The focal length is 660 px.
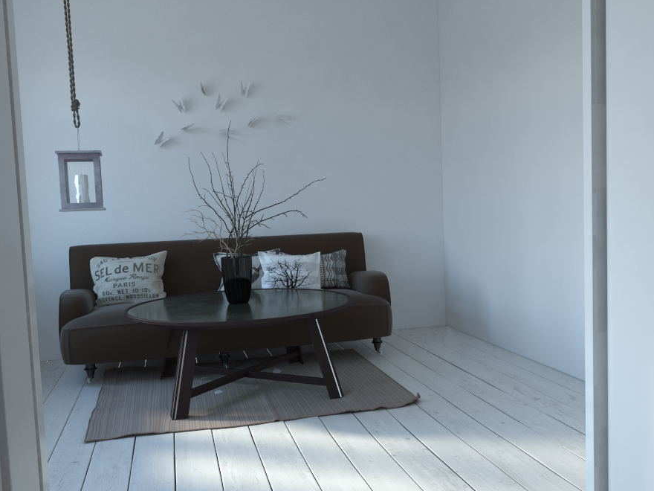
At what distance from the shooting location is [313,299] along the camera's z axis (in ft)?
12.7

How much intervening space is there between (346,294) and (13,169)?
114 inches

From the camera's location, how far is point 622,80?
1.49 m

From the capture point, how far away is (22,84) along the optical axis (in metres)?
4.71

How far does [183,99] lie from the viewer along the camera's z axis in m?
4.96

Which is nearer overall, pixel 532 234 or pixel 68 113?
pixel 532 234

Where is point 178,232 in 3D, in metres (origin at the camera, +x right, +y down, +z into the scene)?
(-1.12, -0.10, 5.00)

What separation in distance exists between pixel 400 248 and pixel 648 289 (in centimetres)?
400

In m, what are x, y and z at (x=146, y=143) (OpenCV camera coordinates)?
(-1.33, -0.75, 4.92)

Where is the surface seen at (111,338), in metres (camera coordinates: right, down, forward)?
(-1.30, 0.56, 3.98)

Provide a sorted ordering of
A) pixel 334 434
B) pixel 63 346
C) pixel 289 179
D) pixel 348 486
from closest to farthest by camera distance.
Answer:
pixel 348 486
pixel 334 434
pixel 63 346
pixel 289 179

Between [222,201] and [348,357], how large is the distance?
1.56 meters

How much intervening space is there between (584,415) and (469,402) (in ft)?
1.86

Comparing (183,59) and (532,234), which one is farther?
(183,59)

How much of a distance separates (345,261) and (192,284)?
3.81 feet

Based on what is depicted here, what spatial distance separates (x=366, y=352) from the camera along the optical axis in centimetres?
463

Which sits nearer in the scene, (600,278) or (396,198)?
(600,278)

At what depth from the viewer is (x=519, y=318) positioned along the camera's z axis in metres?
4.37

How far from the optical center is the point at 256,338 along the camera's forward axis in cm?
418

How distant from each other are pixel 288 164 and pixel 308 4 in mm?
1242

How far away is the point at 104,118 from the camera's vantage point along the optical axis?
4.84 m

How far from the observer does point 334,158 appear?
5.26 m

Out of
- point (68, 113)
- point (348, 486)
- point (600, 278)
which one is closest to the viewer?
point (600, 278)
